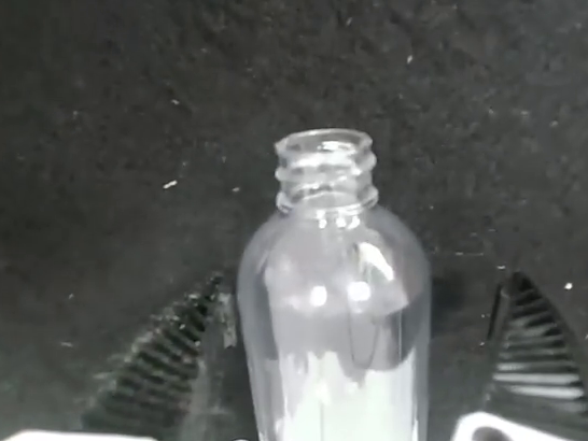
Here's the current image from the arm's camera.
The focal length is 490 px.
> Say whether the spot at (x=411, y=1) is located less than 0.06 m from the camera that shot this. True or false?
False
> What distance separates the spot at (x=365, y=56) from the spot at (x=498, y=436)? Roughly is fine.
Roughly 0.08 m.
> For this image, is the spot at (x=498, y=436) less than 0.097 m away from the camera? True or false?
True
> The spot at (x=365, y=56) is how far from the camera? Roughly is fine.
It's roughly 0.11 m from the lens.
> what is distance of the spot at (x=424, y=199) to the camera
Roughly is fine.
It's 0.13 m away.
